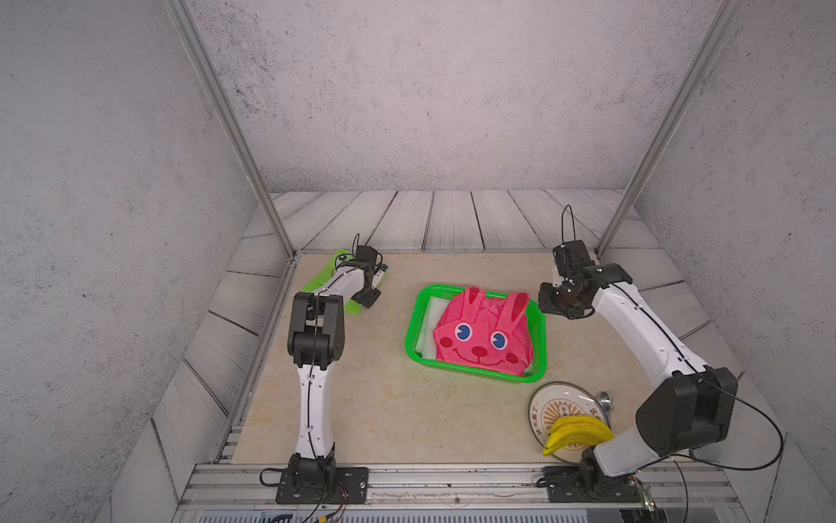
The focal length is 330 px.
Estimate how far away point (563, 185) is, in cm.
106.6
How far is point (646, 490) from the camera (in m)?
0.729
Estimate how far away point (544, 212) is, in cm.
114.9
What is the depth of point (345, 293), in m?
0.708
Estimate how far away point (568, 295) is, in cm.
67.5
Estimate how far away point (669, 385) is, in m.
0.429
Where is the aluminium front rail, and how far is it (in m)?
(391, 487), 0.758 m
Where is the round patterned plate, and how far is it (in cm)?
(553, 401), 86.3 cm
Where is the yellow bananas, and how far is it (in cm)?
(569, 431), 75.0 cm
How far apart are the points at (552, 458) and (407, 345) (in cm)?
44.1
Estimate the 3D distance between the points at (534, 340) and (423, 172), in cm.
60.4
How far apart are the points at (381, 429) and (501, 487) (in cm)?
31.2
